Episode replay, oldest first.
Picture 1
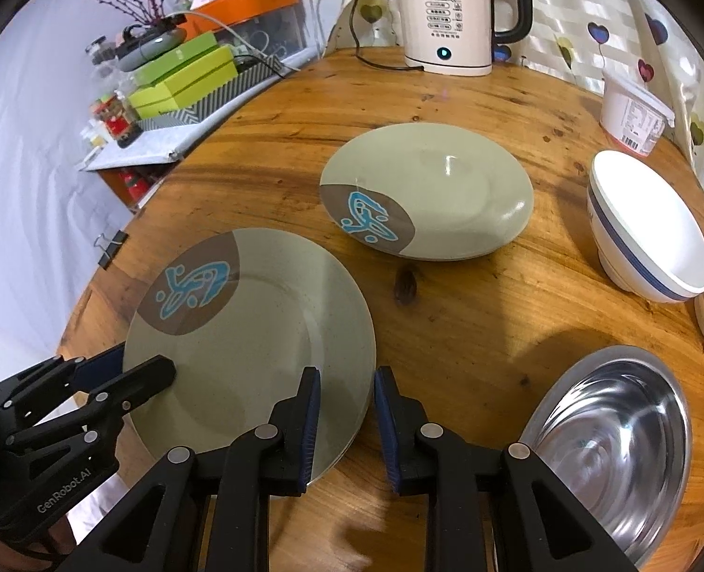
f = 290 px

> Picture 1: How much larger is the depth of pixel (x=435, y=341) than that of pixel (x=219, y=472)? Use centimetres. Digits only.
9
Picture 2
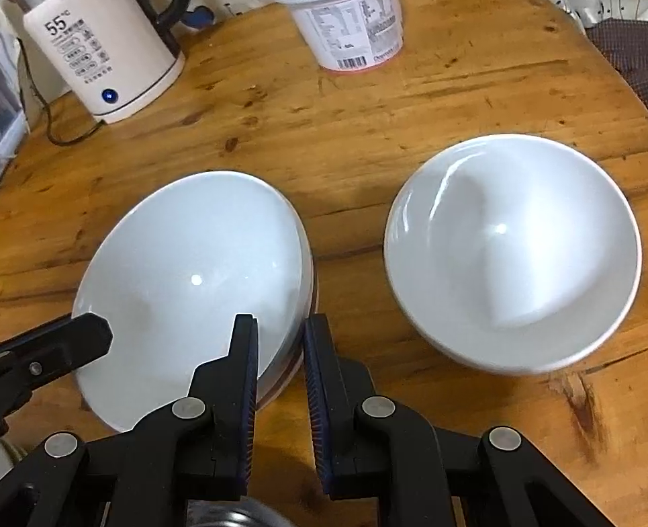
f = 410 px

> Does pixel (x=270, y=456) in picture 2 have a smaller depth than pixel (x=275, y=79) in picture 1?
Yes.
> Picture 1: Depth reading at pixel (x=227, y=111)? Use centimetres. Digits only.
41
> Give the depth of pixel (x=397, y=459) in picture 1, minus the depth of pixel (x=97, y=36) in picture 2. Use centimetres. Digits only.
-27
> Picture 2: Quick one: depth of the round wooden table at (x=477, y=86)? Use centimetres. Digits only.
29
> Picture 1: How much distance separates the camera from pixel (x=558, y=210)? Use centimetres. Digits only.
18
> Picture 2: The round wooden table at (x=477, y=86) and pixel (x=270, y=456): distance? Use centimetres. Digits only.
29
